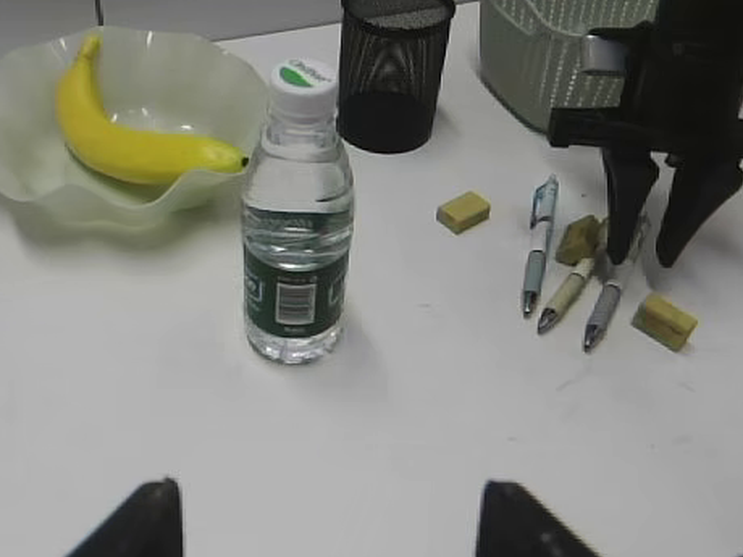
If the arm was aimed at the bottle cap at (x=304, y=87) but stopped at the tan eraser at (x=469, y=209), on which side of its target did it miss, left or right? -> right
To bring the tan eraser horizontally closer to the bottle cap at (x=304, y=87), is moving it rightward in the image the wrong way? -> yes
